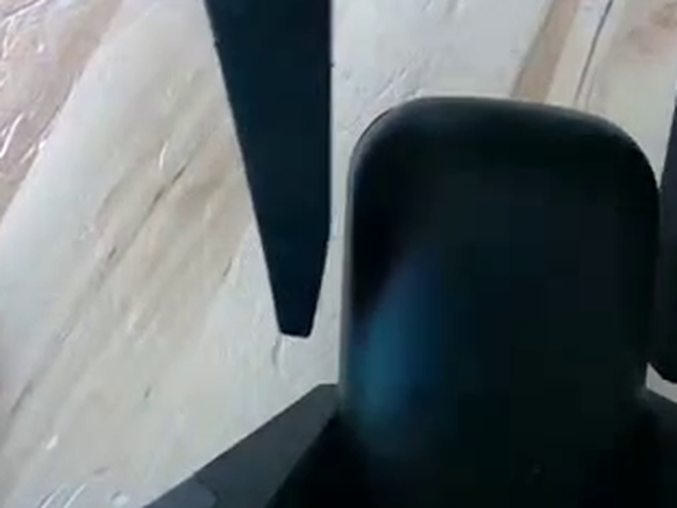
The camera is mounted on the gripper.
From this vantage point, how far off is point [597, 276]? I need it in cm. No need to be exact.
8 cm

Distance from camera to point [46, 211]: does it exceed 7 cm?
yes

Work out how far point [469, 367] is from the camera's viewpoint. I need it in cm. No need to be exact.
8 cm

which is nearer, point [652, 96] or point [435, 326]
point [435, 326]

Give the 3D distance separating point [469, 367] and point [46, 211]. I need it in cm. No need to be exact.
9 cm

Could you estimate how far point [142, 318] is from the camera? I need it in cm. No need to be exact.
13 cm

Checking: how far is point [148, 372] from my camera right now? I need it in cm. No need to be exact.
12 cm

